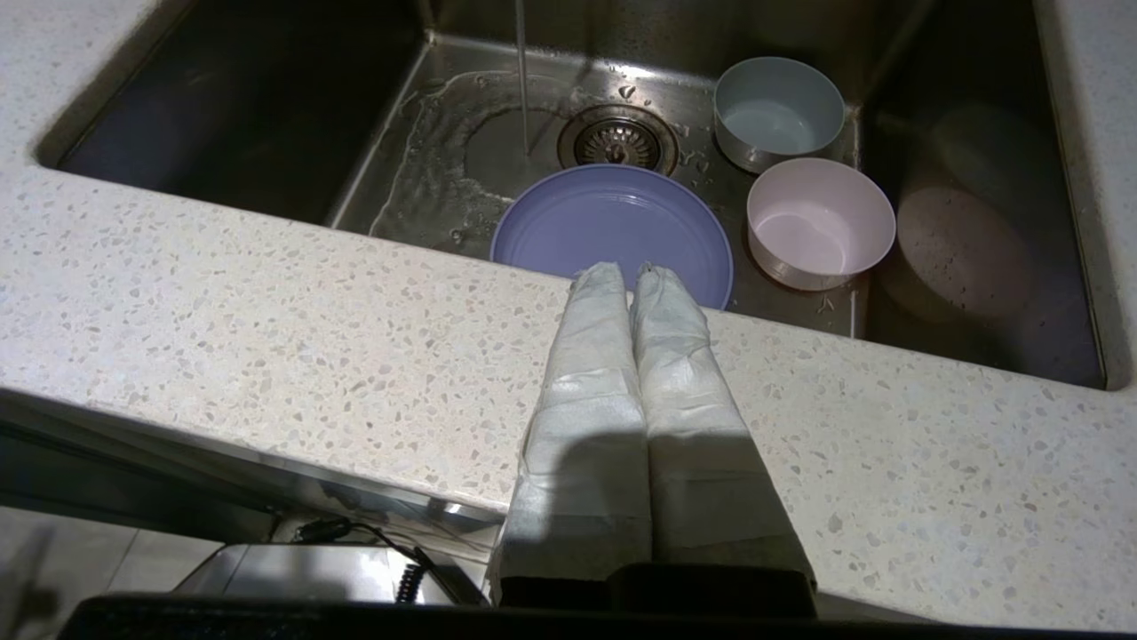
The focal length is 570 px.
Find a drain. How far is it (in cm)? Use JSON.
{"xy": [614, 134], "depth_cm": 57.0}
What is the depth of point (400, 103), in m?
0.585
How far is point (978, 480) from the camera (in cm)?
20.6
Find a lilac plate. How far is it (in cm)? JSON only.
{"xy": [606, 212], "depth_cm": 51.5}
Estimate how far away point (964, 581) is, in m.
0.191
